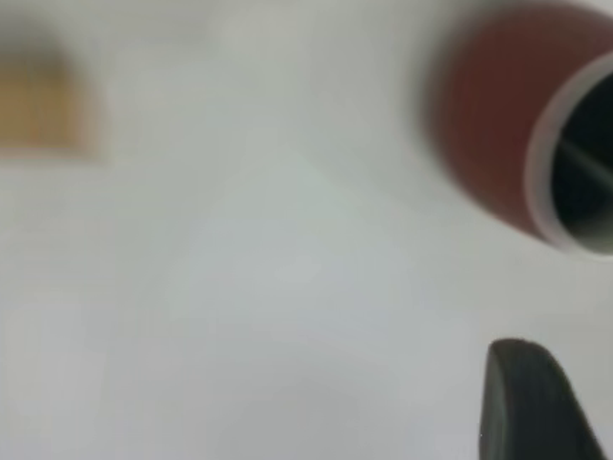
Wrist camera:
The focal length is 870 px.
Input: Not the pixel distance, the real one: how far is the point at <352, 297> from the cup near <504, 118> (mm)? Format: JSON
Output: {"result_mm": 125}
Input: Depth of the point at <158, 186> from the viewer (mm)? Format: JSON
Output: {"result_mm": 364}
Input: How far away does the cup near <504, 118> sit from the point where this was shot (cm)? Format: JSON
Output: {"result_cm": 33.1}
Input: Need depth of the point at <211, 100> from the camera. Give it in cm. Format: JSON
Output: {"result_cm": 35.4}
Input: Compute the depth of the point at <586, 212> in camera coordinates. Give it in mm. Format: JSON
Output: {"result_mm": 355}
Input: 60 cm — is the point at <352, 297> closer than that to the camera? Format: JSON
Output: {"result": true}
